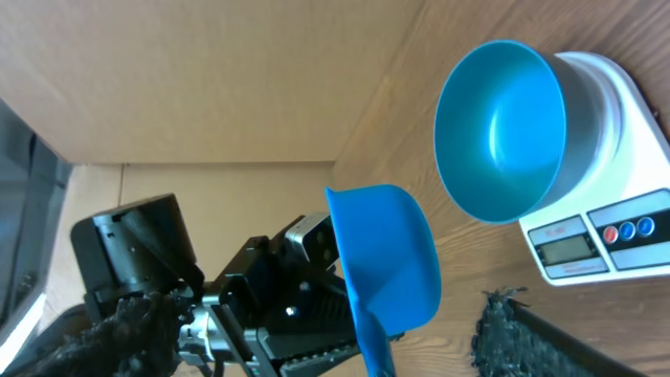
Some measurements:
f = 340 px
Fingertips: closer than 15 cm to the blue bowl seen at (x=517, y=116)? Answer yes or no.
no

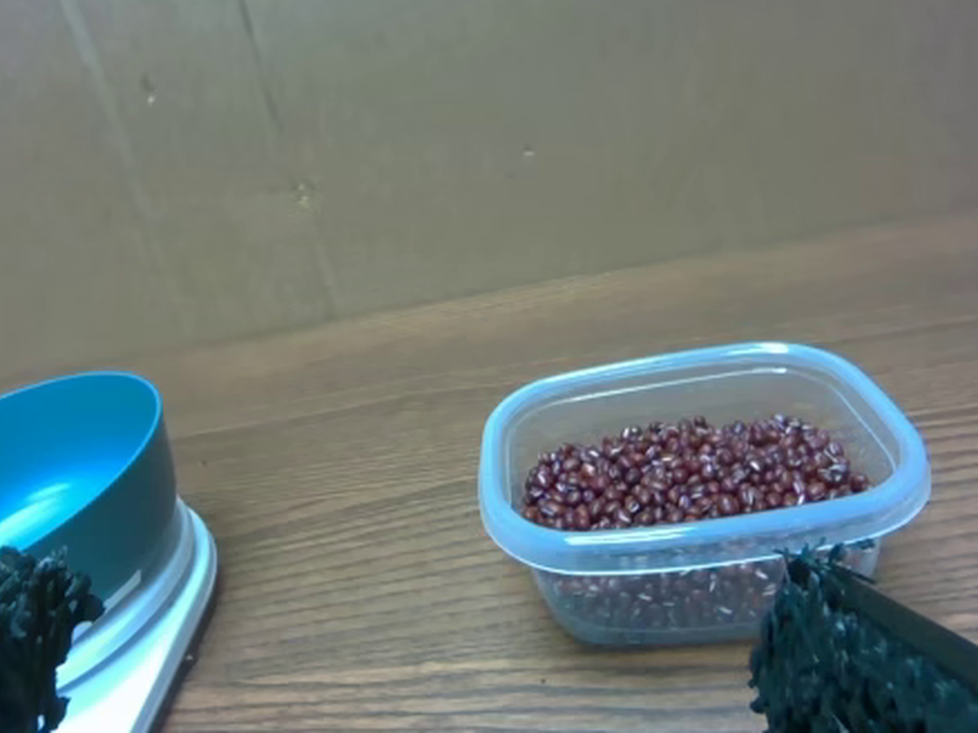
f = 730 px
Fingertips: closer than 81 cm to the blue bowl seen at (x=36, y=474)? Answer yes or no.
yes

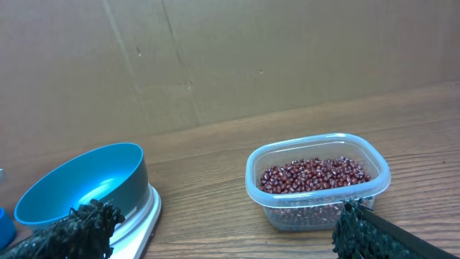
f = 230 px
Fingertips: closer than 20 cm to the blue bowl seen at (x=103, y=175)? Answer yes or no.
no

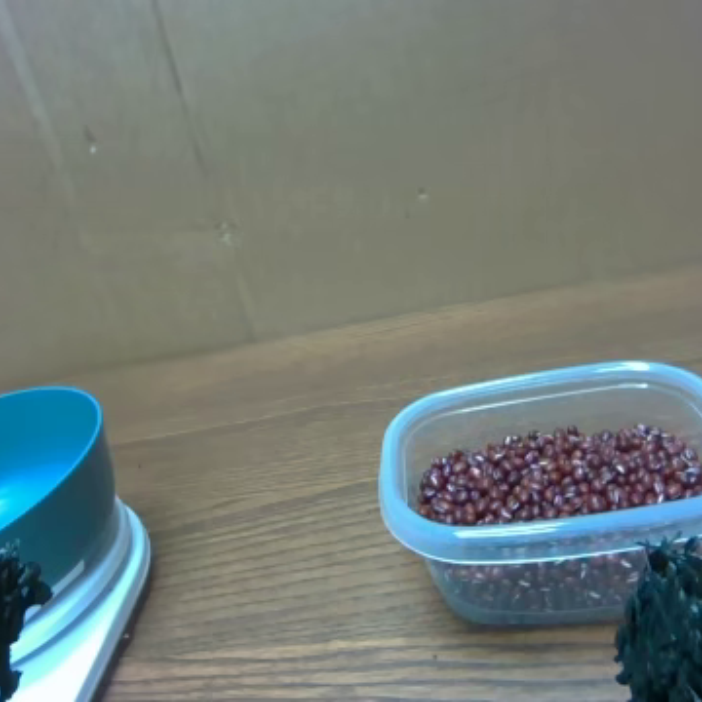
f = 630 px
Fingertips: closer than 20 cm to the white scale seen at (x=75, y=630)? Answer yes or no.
no

